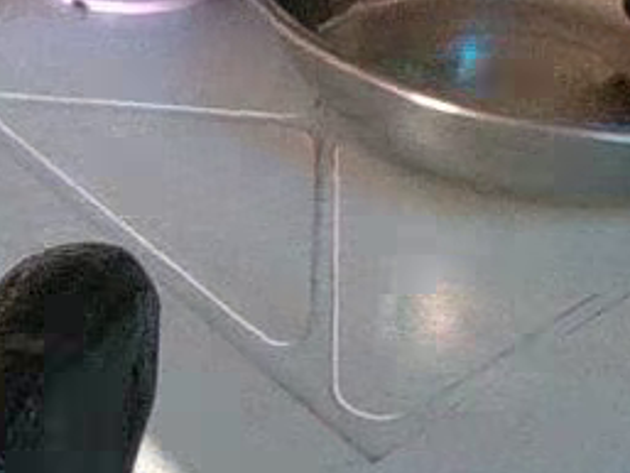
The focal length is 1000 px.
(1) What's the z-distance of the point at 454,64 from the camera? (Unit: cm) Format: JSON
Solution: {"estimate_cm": 28.5}
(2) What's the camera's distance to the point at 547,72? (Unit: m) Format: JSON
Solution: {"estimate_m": 0.282}
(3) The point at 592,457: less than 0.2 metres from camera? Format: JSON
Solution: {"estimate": true}
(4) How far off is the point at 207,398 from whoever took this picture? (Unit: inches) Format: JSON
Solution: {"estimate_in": 7.0}
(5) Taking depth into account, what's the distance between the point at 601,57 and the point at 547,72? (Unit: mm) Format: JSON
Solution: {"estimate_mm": 20}
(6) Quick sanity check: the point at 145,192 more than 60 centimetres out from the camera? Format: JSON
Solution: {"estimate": false}
